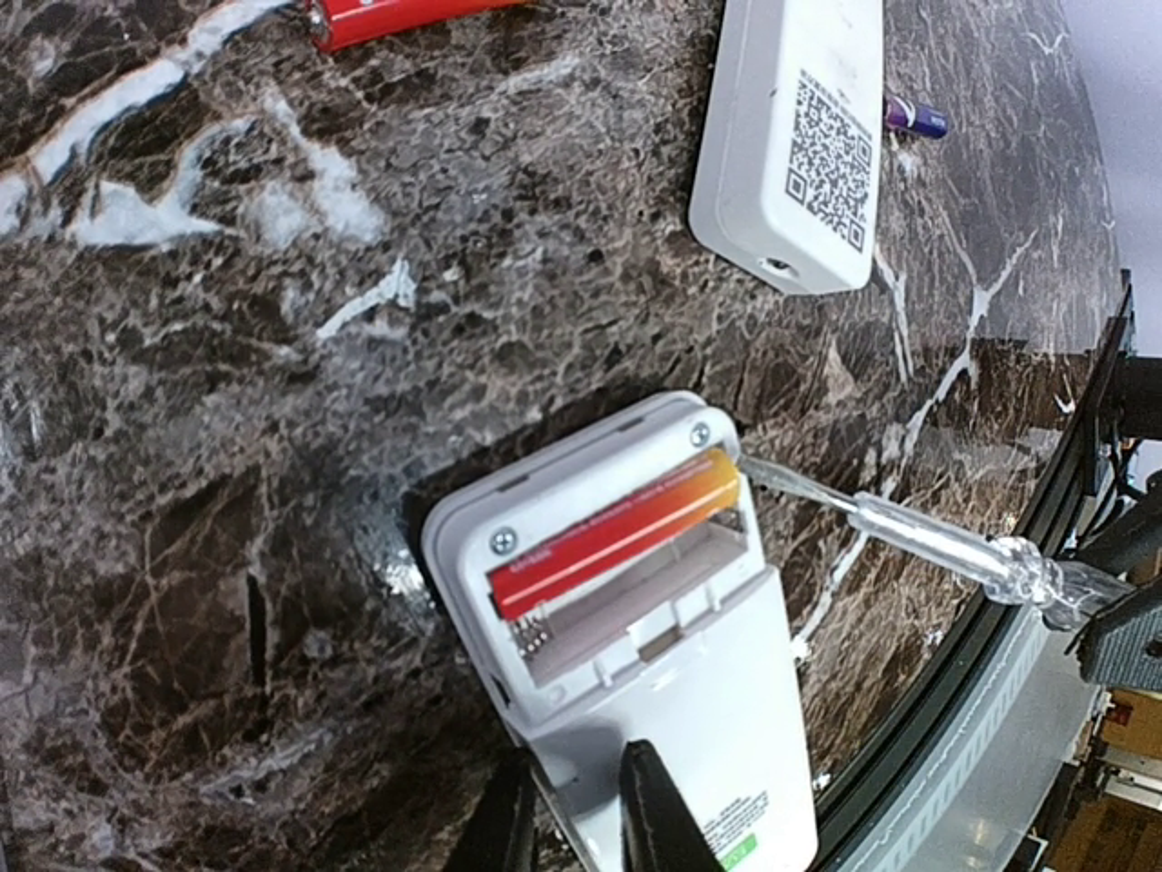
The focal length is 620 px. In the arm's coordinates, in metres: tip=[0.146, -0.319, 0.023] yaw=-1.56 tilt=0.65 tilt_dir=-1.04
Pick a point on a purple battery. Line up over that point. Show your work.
Purple battery: at (917, 118)
Going straight down, the gripper lands at: (538, 733)
Gap right in the picture: about 0.121 m
Gap up in the picture: about 0.138 m
Picture right, in the arm's axes = (cos(yaw), sin(yaw)) = (cos(-1.56), sin(-1.56)) = (0.011, -1.000)
Picture up, in the arm's axes = (-sin(yaw), cos(yaw)) = (1.000, 0.011)
Move = gap right * picture right + gap up * picture up = 0.121 * (0.011, -1.000) + 0.138 * (1.000, 0.011) = (0.139, -0.119) m
New position = tip + move = (0.146, -0.319) + (0.139, -0.119) = (0.285, -0.438) m
Distance to move = sqrt(0.139^2 + (-0.119)^2) = 0.183 m
Lined up before the move (within 0.02 m)? 0.183 >= 0.02, so no
